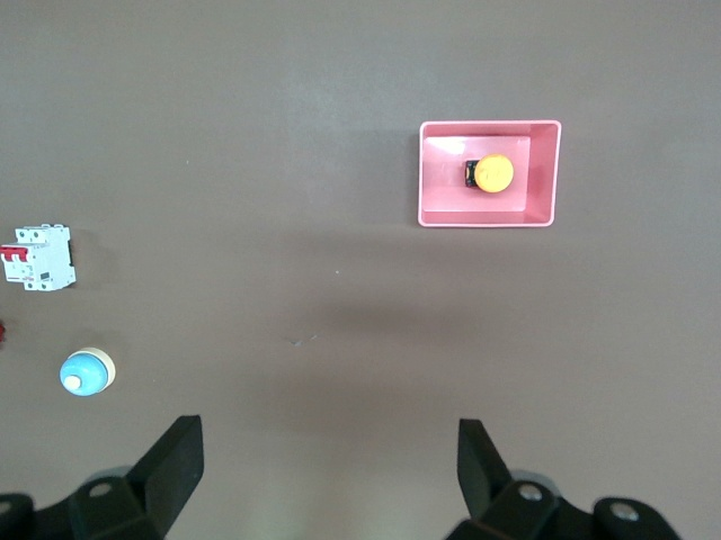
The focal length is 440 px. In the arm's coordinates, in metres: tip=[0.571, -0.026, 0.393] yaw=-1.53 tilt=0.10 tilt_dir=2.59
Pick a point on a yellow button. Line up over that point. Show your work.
Yellow button: at (493, 169)
Spot straight below the gripper: (368, 257)
Error right in the image ~ 0.132 m
Error up in the image ~ 0.105 m
Image right, in the arm's axes = (cos(yaw), sin(yaw)) = (cos(-1.53), sin(-1.53)) = (0.041, -0.999)
Image up, in the arm's axes = (-sin(yaw), cos(yaw)) = (0.999, 0.041)
Move = error right * image right + error up * image up = 0.132 * (0.041, -0.999) + 0.105 * (0.999, 0.041) = (0.110, -0.128) m
Target = tip + move = (0.571, -0.026) + (0.110, -0.128) = (0.681, -0.154) m
Length of the move = sqrt(0.110**2 + (-0.128)**2) = 0.169 m
Lined up before moving (within 0.02 m)? 0.169 >= 0.02, so no
